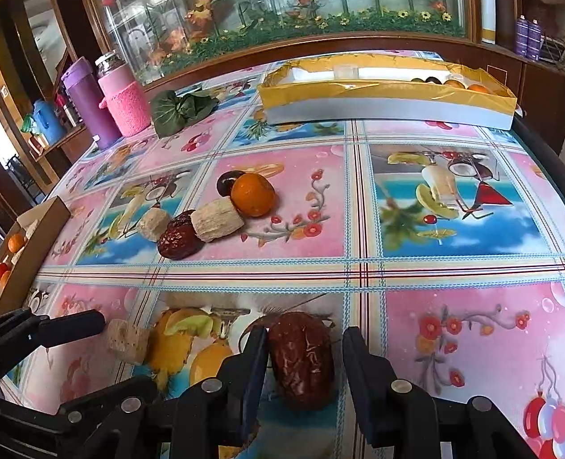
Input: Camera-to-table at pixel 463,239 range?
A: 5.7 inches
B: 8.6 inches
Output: A
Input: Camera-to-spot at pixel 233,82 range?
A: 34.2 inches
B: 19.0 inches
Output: B
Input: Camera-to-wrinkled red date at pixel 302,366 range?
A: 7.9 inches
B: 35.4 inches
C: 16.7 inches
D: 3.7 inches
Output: D
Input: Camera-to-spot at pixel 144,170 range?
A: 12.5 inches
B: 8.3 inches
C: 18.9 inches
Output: A
